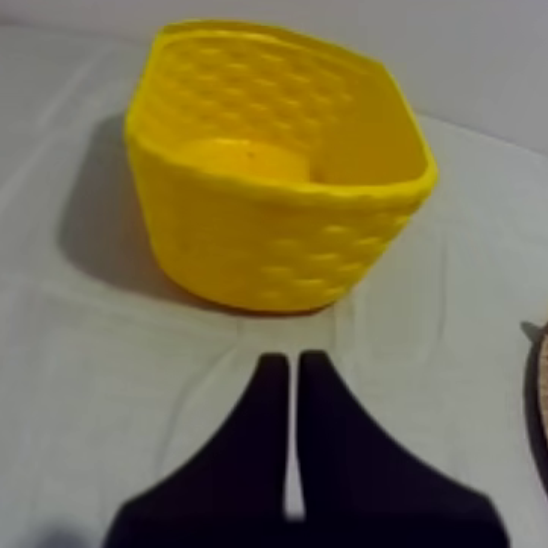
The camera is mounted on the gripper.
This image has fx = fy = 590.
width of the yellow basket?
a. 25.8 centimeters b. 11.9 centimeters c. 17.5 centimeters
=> c
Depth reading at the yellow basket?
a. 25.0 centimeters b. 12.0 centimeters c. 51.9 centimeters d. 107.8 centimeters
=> c
